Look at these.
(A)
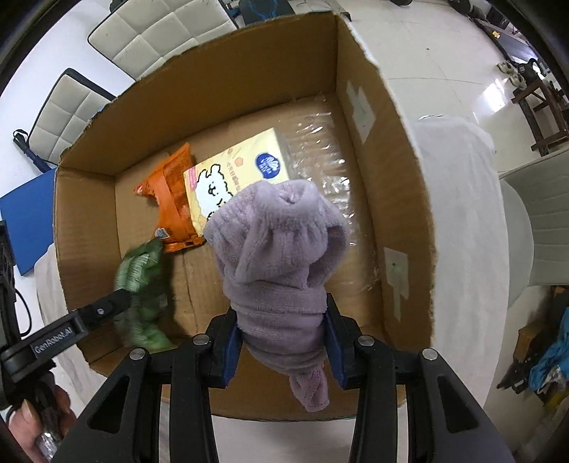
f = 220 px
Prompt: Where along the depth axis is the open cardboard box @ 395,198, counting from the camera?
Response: about 0.120 meters

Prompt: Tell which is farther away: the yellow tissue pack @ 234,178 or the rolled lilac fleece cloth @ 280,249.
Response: the yellow tissue pack

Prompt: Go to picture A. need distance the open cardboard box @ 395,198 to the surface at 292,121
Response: about 0.137 meters

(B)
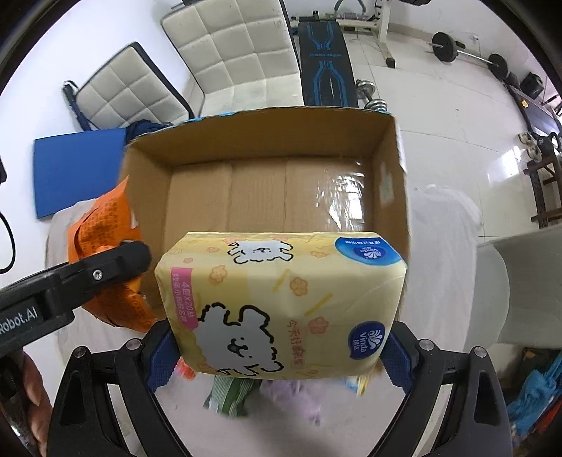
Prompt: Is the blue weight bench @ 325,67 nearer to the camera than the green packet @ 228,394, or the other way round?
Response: the green packet

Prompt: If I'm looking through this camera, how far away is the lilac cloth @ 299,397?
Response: about 0.273 meters

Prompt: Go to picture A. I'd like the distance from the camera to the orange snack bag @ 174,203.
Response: about 0.188 meters

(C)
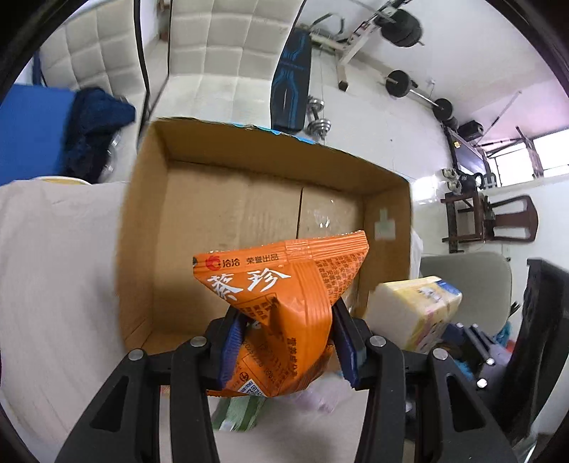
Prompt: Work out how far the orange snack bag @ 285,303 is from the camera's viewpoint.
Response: about 0.083 meters

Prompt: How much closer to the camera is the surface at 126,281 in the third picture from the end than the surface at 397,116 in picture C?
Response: 1.334 meters

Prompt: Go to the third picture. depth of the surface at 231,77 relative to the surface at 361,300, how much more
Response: about 0.275 meters

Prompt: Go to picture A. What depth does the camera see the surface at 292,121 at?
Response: about 0.198 meters

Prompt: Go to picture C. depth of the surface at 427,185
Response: about 1.572 meters

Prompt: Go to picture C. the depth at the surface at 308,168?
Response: about 0.277 meters

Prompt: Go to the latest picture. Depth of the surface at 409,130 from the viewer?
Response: about 1.557 meters

